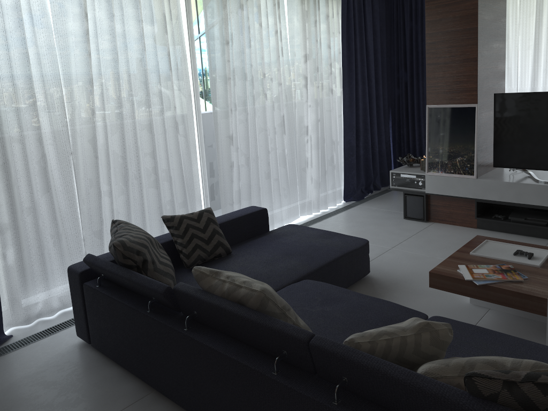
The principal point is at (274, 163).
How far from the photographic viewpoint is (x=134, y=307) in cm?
241

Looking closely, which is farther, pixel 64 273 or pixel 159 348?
pixel 64 273

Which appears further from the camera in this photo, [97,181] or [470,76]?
[470,76]

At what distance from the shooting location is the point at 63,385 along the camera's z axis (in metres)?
2.53

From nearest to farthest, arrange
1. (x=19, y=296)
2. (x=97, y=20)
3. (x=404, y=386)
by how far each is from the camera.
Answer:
(x=404, y=386)
(x=19, y=296)
(x=97, y=20)

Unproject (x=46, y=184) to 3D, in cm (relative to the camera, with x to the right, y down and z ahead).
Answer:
(-155, 14, 322)

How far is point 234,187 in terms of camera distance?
14.5ft

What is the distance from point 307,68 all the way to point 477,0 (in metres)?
1.77

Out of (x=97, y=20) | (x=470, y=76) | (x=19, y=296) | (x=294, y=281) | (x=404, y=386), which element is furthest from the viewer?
(x=470, y=76)

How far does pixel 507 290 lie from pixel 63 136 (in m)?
2.97

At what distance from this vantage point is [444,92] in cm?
457

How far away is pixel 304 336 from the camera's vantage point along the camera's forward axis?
5.65ft

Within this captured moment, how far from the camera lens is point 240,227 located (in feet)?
12.3

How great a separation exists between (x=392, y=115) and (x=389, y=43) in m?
0.98

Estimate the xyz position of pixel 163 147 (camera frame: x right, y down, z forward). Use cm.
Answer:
(-92, -13, 393)

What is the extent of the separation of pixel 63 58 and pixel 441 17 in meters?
3.34

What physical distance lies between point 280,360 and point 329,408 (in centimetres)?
28

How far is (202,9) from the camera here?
435 centimetres

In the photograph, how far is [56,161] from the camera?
10.8ft

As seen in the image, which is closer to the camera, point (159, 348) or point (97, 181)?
point (159, 348)

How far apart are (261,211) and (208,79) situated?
140cm

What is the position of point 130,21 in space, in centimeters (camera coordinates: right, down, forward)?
(-111, -110, 366)

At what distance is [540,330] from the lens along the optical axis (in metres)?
2.74
